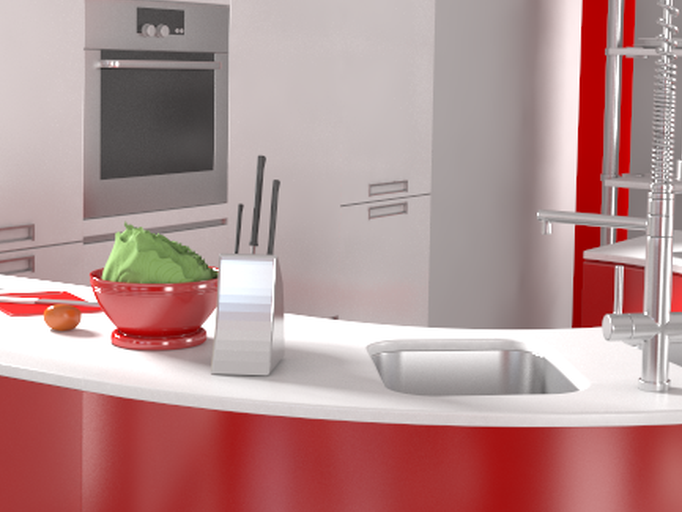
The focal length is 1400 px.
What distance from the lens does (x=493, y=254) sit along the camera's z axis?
575 cm

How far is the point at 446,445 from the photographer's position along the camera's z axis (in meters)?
1.97

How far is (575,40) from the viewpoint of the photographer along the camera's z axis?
6222mm

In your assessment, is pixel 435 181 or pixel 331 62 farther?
pixel 435 181

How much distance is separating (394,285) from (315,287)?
50cm

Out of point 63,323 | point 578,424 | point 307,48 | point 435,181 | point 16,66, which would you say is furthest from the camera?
point 435,181

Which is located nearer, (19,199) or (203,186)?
(19,199)

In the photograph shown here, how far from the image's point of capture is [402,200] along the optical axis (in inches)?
202

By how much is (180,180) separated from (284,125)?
51 cm

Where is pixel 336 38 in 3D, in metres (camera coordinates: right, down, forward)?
(-0.02, -0.73, 4.69)

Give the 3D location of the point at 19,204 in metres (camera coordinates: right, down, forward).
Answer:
(-0.81, -0.13, 3.63)

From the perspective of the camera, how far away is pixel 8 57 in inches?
140

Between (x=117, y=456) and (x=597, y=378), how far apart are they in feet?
2.41

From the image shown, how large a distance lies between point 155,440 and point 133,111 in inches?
77.6

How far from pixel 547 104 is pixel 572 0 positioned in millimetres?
517

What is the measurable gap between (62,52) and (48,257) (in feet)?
1.75

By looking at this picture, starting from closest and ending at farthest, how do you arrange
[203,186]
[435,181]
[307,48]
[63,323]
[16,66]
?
1. [63,323]
2. [16,66]
3. [203,186]
4. [307,48]
5. [435,181]

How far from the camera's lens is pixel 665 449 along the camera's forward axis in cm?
197

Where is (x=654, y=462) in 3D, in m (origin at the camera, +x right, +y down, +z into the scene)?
(0.45, 0.29, 1.97)

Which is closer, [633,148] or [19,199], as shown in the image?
[19,199]

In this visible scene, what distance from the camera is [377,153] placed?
4962 mm

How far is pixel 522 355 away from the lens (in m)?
2.46

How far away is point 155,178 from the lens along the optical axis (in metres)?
4.03
